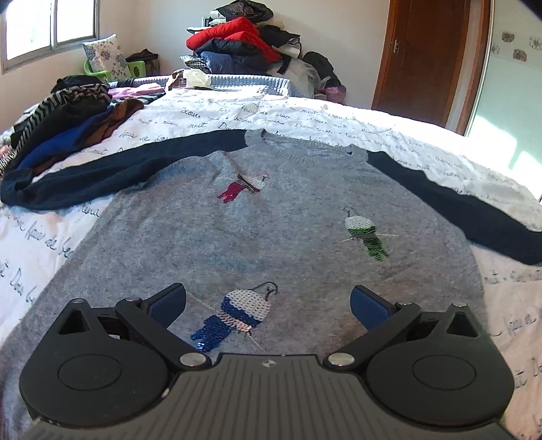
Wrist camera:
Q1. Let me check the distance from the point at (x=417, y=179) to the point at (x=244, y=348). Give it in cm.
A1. 34.9 centimetres

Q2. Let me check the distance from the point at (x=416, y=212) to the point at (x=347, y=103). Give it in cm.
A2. 236.8 centimetres

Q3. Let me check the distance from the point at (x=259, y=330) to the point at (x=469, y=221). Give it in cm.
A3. 32.6 centimetres

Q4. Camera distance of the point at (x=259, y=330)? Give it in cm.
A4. 16.9 centimetres

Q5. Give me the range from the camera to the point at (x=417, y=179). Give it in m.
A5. 0.342 metres

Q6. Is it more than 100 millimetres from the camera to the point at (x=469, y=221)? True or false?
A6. true

